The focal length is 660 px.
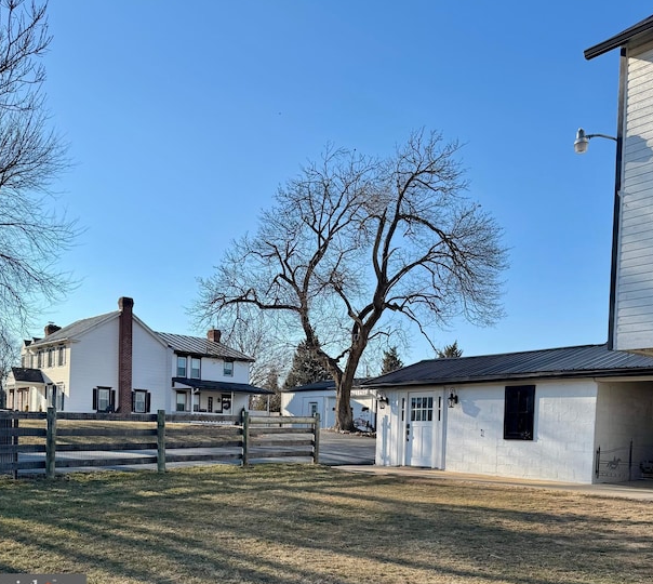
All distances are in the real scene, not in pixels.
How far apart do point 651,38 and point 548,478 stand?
8.63 meters

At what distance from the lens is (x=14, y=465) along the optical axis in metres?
11.2

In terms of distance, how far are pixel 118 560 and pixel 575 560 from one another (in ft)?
14.2

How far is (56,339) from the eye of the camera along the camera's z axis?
39551 millimetres

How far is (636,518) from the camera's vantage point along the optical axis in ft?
28.9

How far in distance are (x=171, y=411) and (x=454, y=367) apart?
91.4ft

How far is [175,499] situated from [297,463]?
19.7ft

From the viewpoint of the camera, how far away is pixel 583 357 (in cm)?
1411

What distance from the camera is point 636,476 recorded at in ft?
45.5

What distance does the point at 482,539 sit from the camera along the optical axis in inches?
289

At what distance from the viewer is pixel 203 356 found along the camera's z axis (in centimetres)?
4335

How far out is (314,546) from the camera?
22.1 ft

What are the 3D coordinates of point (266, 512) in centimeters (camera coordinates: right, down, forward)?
(-81, 297, 883)

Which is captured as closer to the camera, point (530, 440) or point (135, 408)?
point (530, 440)

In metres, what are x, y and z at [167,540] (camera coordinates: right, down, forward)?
(-1.66, 2.59, 6.84)

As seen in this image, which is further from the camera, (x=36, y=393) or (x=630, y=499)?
(x=36, y=393)

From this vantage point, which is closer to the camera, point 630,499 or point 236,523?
point 236,523

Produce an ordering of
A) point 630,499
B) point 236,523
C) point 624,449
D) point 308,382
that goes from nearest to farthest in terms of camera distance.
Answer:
point 236,523 < point 630,499 < point 624,449 < point 308,382

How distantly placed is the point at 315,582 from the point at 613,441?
9.98 metres

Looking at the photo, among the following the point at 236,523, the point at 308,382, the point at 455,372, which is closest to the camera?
the point at 236,523

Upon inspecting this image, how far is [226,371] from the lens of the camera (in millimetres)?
44483

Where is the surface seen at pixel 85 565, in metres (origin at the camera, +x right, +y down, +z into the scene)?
(-2.10, 2.38, 5.73)

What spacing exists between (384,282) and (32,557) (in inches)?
1037
